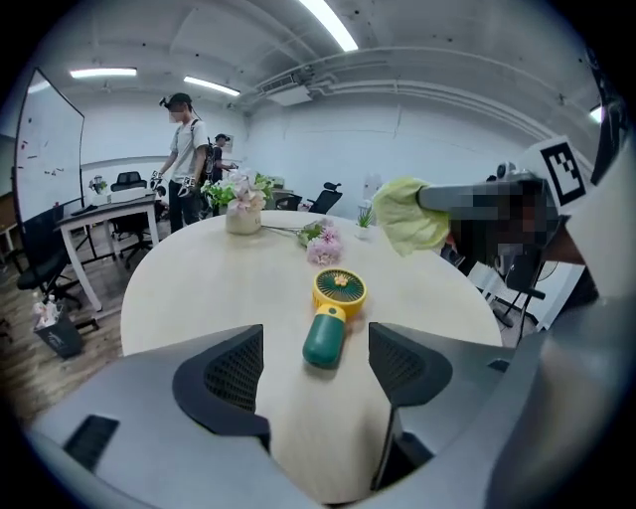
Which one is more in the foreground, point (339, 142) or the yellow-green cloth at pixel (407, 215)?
yellow-green cloth at pixel (407, 215)
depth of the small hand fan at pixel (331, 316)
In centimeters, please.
16.9
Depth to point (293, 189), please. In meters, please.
3.508
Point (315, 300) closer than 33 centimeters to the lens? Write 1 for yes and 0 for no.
1
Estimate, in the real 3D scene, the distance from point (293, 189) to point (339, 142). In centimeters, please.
150.8
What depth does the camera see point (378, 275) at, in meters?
0.333
